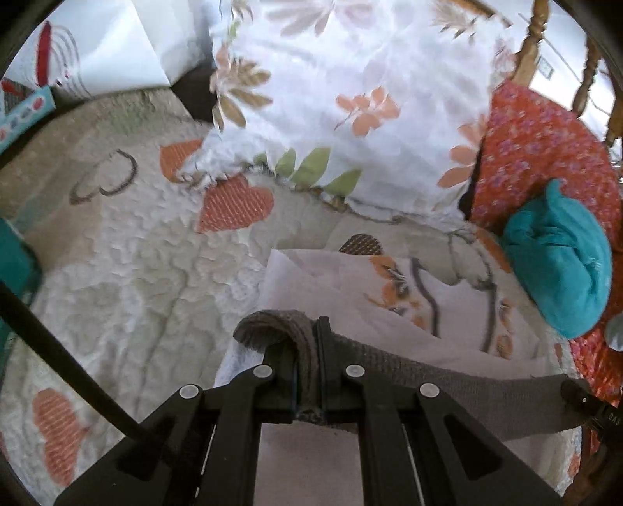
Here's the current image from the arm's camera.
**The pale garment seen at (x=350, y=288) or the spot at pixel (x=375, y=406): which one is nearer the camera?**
the spot at pixel (x=375, y=406)

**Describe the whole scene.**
A black gripper reaches over a bed covered with a pale quilted spread, with a strip of grey fabric at its jaws and a light printed cloth beneath. A white pillow with leaf prints lies at the top, and a bundled turquoise cloth rests against red patterned fabric on the right. Turned wooden posts are visible in the upper right corner.

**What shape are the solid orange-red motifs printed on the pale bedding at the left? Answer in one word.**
Hearts

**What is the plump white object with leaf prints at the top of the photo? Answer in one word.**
Pillow

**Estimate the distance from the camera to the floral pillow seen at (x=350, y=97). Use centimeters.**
23.4 cm

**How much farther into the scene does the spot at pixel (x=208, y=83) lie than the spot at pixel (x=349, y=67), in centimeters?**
10.4 cm

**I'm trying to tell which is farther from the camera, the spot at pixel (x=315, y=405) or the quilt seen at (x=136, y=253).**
the quilt seen at (x=136, y=253)

